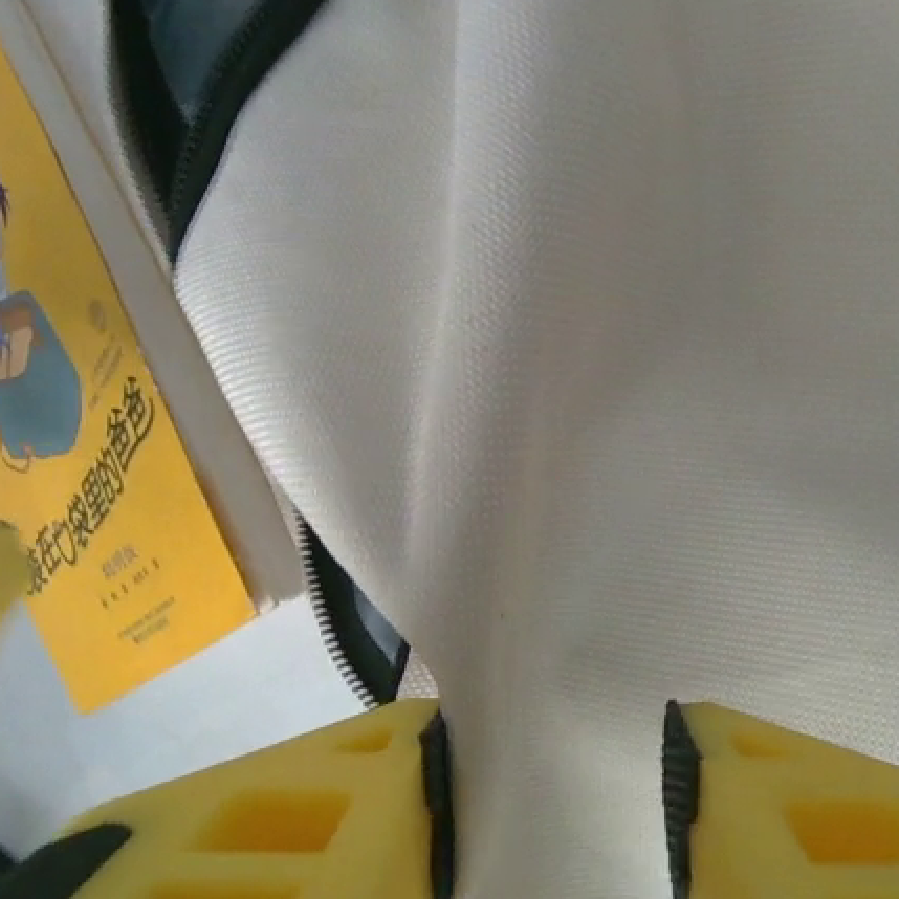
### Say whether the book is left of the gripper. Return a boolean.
True

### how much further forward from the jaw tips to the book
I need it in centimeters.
18.8

